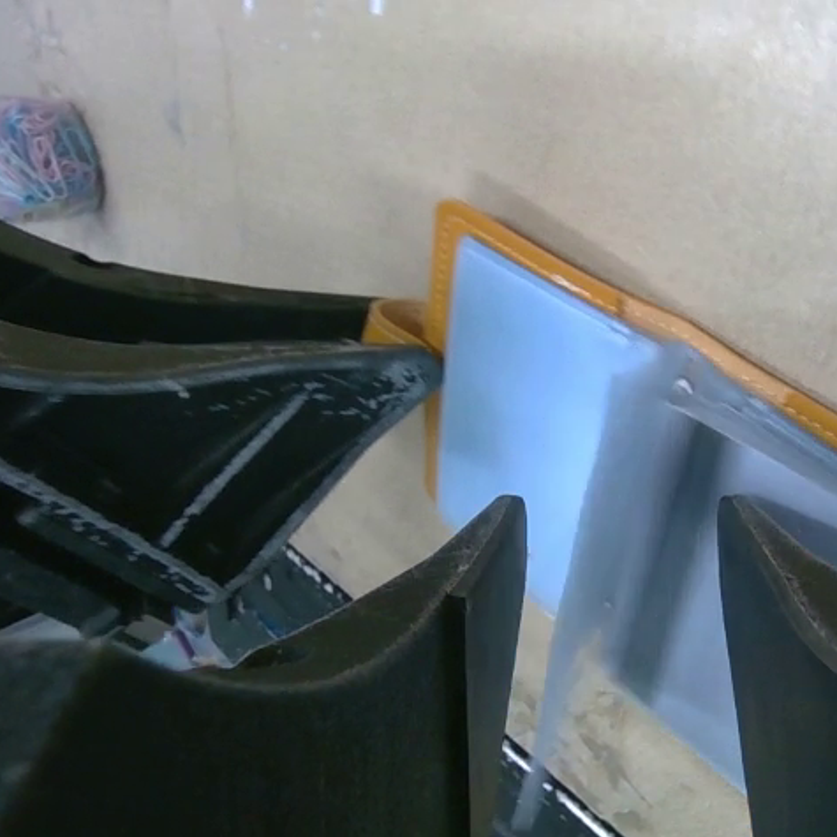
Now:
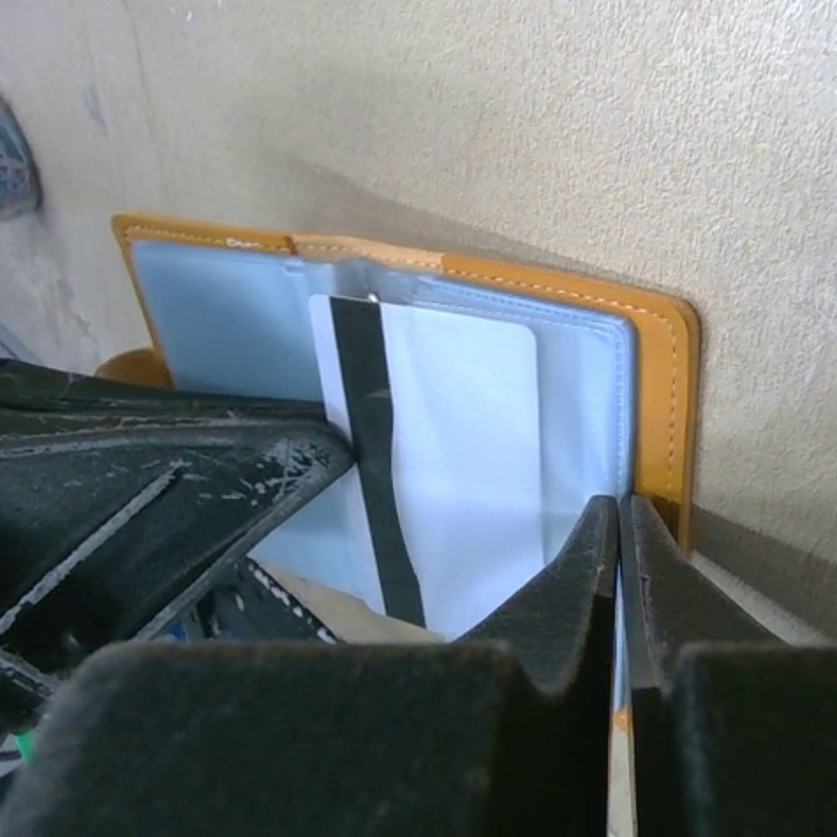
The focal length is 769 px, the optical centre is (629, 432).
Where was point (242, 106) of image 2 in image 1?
[326, 126]
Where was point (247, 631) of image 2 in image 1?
[273, 611]
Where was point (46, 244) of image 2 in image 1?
[101, 240]
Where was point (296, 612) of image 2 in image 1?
[327, 588]
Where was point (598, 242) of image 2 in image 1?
[651, 253]
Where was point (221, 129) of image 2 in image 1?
[303, 145]
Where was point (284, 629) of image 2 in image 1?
[313, 608]
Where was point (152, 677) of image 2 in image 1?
on the gripper
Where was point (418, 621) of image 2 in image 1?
hidden
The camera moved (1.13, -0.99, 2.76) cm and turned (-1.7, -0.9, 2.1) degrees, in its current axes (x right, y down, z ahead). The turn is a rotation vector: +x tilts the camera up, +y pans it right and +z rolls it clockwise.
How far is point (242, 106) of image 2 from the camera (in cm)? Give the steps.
Same point in image 1: (326, 126)
Lens distortion: small
With the camera's turn undone = (326, 126) rotated by (1.7, 0.9, -2.1) degrees = (325, 112)
Disparity in x = 325 - 242 = 83 px
Pixels from centre = 325 - 629 = -304 px
Depth = (focal length * move right - pixels from centre * move ahead) / disparity = (769 * 1.13 - (-304) * 2.76) / 83 = (868.97 - (-839.04)) / 83 = 1708.01 / 83 = 20.6 cm
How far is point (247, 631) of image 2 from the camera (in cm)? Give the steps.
Same point in image 1: (273, 611)
Lens distortion: small
With the camera's turn undone = (273, 611) rotated by (1.7, 0.9, -2.1) degrees = (296, 598)
Disparity in x = 296 - 247 = 49 px
Pixels from centre = 296 - 629 = -333 px
Depth = (focal length * move right - pixels from centre * move ahead) / disparity = (769 * 1.13 - (-333) * 2.76) / 49 = (868.97 - (-919.08)) / 49 = 1788.05 / 49 = 36.5 cm
